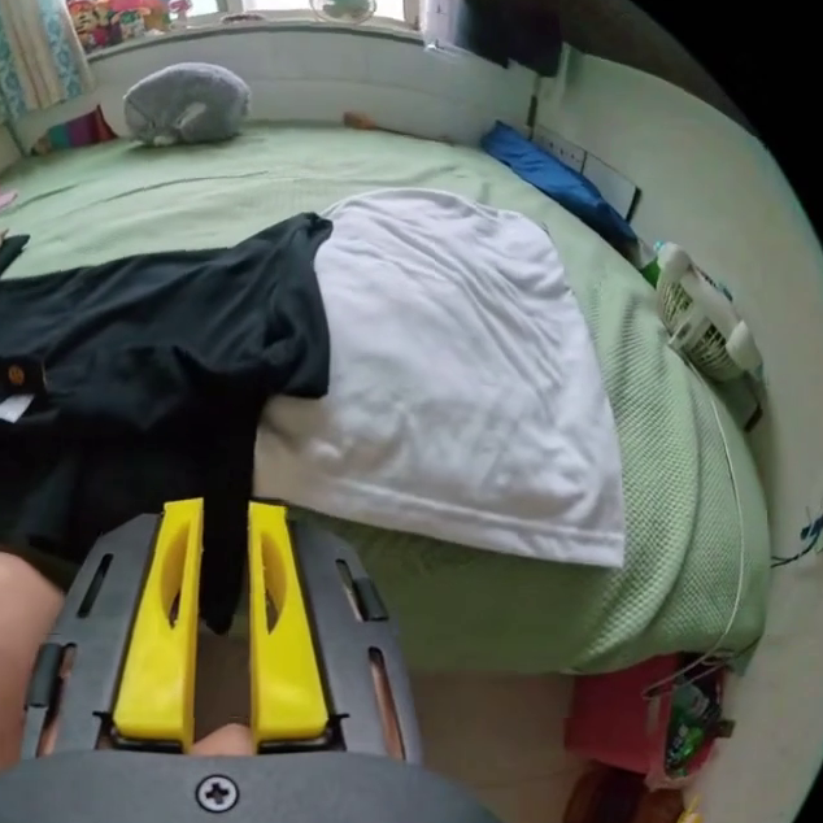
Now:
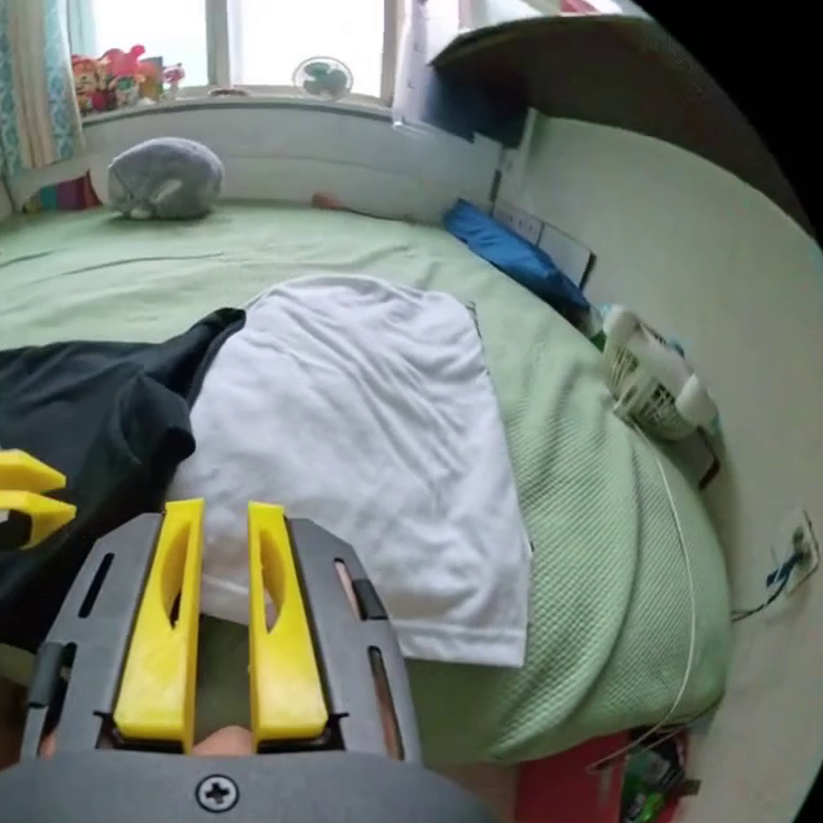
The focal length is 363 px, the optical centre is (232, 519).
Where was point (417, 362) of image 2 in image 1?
[511, 277]
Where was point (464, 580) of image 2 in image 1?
[575, 484]
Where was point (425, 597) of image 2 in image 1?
[545, 497]
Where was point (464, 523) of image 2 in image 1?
[570, 432]
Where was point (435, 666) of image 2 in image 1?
[549, 567]
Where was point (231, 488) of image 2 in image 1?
[363, 389]
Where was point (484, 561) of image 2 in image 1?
[591, 467]
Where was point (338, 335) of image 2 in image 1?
[435, 245]
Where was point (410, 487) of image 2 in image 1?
[524, 394]
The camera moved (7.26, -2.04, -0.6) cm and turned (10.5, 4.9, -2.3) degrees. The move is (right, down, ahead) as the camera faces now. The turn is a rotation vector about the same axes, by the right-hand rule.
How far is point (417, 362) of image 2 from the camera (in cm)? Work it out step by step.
In image 1: (511, 277)
Lens distortion: too large to triangulate
Depth ≈ 30.1 cm
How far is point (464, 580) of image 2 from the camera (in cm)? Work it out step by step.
In image 1: (575, 484)
Lens distortion: too large to triangulate
Depth ≈ 22.5 cm
